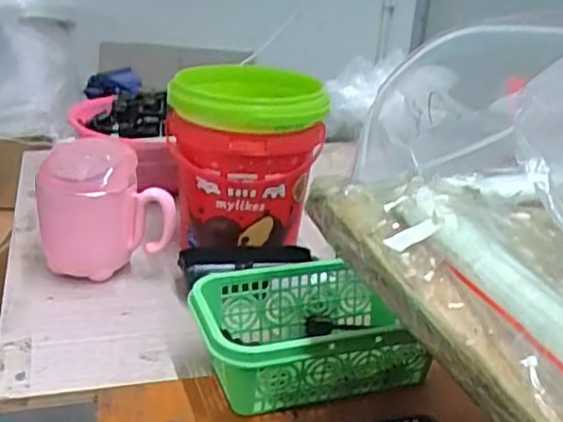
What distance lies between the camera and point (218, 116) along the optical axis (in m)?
0.509

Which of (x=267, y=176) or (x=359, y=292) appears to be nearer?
(x=359, y=292)

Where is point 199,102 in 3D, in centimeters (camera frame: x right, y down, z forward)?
(-6.4, -8.5, 51.7)

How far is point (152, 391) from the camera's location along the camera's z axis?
1.370 feet

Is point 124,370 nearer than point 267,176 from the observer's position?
Yes

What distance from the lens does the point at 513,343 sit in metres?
0.235

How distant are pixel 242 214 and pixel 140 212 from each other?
0.083 meters

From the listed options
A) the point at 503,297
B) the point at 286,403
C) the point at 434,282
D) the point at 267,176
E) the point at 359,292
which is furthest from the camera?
the point at 267,176

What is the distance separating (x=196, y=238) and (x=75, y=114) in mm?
233

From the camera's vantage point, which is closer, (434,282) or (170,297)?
(434,282)

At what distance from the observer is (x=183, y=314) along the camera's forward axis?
0.491 meters

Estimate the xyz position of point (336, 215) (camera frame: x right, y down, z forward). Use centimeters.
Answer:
(3.0, 0.3, 36.0)

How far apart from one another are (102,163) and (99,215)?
41 millimetres

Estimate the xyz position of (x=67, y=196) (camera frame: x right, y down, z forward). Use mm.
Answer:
(-164, -11, 501)

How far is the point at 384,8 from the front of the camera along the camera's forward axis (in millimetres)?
1690

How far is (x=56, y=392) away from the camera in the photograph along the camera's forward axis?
406 mm

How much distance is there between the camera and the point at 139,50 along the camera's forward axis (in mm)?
1511

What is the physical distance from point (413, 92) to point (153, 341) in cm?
29.2

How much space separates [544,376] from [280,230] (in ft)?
1.182

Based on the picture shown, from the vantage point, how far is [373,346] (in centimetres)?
39.9

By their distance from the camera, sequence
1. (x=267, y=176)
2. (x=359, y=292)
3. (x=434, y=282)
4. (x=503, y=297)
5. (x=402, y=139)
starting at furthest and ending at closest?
(x=402, y=139) → (x=267, y=176) → (x=359, y=292) → (x=434, y=282) → (x=503, y=297)

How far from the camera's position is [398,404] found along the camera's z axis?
41.5 centimetres

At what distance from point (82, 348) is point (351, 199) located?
0.220 m
